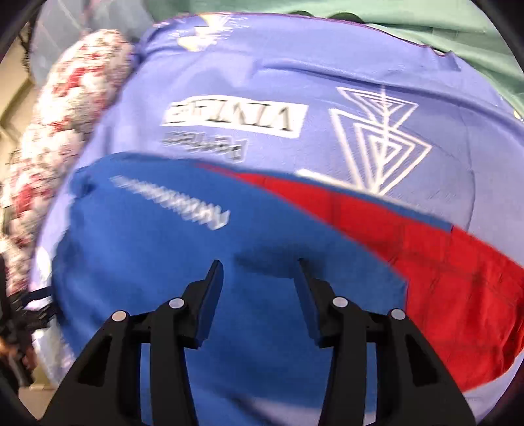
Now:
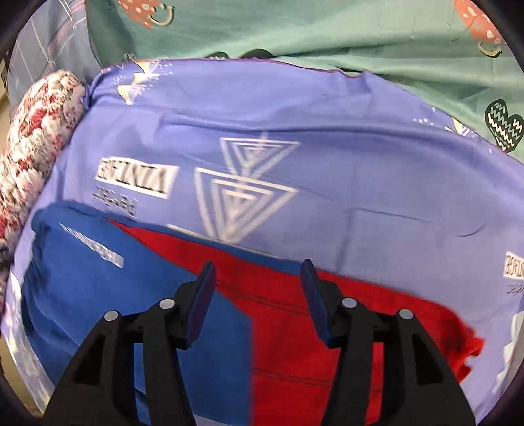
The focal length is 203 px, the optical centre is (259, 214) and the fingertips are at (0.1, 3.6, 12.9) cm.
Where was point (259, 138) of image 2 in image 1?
[378, 93]
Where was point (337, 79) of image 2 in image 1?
[429, 54]
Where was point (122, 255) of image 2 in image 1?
[229, 209]
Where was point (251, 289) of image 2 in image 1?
[409, 245]
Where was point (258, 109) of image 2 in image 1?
[367, 66]
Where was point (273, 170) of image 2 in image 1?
[408, 125]
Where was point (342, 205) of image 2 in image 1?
[466, 167]
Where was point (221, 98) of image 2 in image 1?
[320, 51]
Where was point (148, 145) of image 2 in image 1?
[241, 87]
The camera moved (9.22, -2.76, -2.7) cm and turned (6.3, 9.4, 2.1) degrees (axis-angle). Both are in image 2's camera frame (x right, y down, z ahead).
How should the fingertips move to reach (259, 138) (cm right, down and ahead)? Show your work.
In image 1: (378, 93)
Lens distortion: too large to triangulate
Estimated depth ~ 20.4 cm
Right of the camera ~ 0.0 cm
Down from the camera ~ -8.1 cm
From the fingertips = (right, down, depth) - fingertips = (0.0, -8.1, 20.4) - (0.1, 3.6, 12.9) = (-0.1, -11.7, 7.5) cm
Between the fingers? no
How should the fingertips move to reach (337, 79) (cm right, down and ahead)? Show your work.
In image 1: (429, 54)
Lens distortion: too large to triangulate
Estimated depth ~ 21.4 cm
Right of the camera ~ 10.6 cm
Down from the camera ~ -18.3 cm
From the fingertips = (right, down, depth) - fingertips = (10.6, -18.3, 21.4) - (0.1, 3.6, 12.9) = (10.5, -21.9, 8.5) cm
Between the fingers? no
